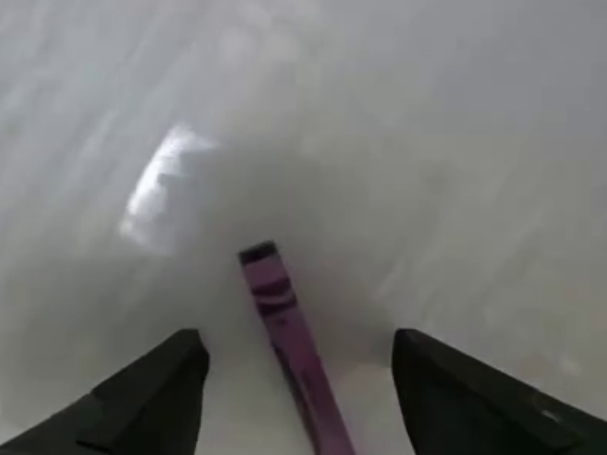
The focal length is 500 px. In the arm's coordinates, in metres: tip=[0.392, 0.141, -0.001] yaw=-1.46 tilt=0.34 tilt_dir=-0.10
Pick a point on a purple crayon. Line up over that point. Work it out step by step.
Purple crayon: pixel (293, 348)
Where the gripper would land: (297, 354)
Offset right in the picture ≈ -0.003 m
Offset up in the picture ≈ 0.003 m
Picture right, in the arm's axes = (cos(yaw), sin(yaw)) = (cos(-1.46), sin(-1.46)) = (0.111, -0.994)
Picture up, in the arm's axes = (-sin(yaw), cos(yaw)) = (0.994, 0.111)
Move = offset right × picture right + offset up × picture up = -0.003 × (0.111, -0.994) + 0.003 × (0.994, 0.111) = (0.003, 0.003) m
New position = tip + move = (0.392, 0.141) + (0.003, 0.003) = (0.395, 0.144) m
Length of the move = √(0.003² + 0.003²) = 0.004 m
Lined up already (within 0.02 m)? 0.004 < 0.02, so yes
